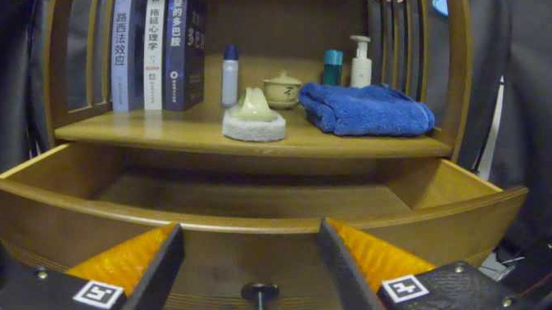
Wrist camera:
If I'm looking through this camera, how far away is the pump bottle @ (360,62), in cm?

52.7

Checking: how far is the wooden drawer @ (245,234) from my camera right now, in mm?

152

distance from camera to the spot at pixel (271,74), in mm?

603

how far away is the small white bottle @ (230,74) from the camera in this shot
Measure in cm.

49.9

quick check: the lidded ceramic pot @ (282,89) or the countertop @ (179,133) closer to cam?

countertop

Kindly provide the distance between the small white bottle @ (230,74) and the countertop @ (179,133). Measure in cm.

24.3

